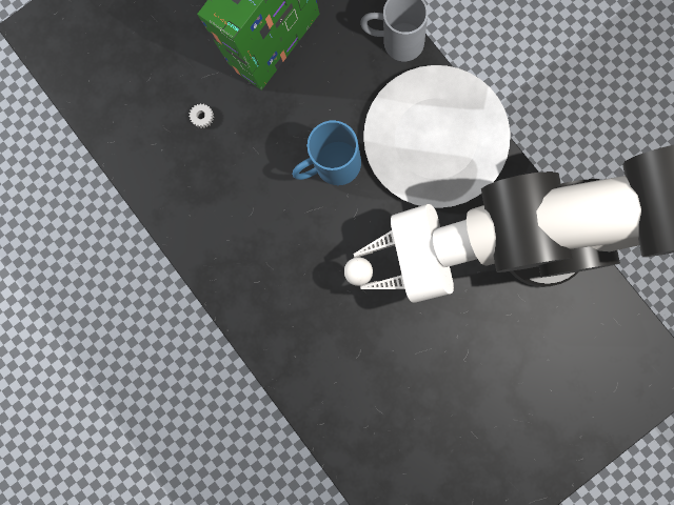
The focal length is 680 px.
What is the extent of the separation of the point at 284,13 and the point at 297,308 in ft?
1.496

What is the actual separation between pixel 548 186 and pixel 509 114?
1.043 meters

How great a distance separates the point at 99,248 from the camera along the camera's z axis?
6.134 ft

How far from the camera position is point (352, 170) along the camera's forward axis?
1.050 m

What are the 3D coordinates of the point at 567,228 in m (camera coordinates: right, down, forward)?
(0.280, -0.029, 0.808)

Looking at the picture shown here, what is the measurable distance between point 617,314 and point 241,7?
2.396 ft

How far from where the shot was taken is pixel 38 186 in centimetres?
190.1

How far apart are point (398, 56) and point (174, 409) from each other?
1.148 metres

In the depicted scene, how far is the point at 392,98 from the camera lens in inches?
43.39

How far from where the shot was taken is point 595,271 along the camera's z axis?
1061mm

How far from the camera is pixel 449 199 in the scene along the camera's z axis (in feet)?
3.526

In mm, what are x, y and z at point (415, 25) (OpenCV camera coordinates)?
(131, -377, 1119)

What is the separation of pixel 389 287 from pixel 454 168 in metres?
0.249

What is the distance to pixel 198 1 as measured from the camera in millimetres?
1160

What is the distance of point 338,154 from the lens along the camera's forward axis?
1110 millimetres

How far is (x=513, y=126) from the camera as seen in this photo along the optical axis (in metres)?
1.814

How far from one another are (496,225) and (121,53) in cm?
70.9

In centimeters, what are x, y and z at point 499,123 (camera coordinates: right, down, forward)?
(26.4, -20.9, 108.1)
